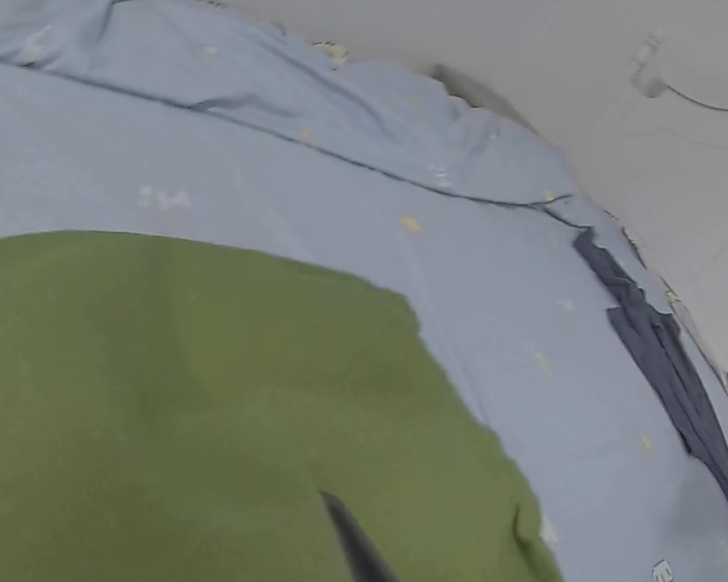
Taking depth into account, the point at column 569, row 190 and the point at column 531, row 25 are 108 centimetres apart.
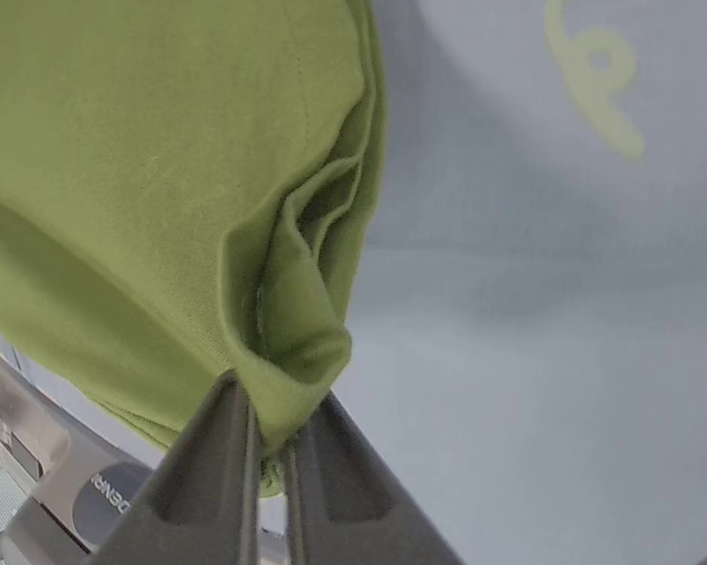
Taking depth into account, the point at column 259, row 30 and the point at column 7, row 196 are 23 centimetres apart.
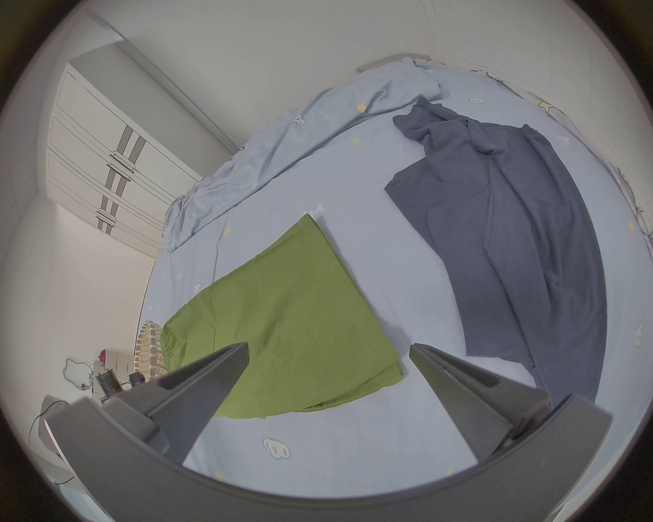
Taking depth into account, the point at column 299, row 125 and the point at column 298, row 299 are 50 centimetres apart.
